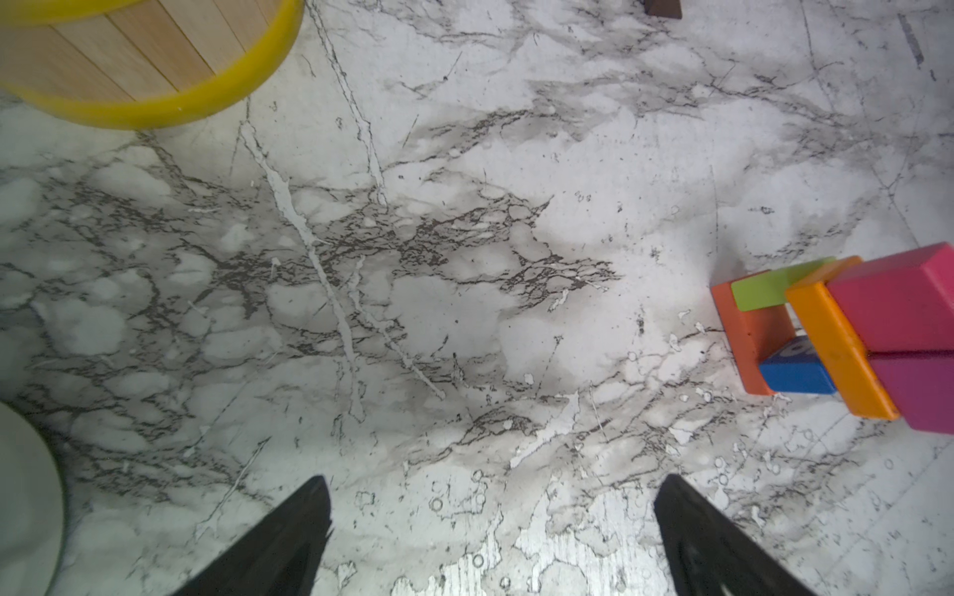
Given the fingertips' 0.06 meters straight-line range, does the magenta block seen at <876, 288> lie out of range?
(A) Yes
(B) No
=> (A)
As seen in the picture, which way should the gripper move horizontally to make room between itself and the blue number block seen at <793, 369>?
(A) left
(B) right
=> (A)
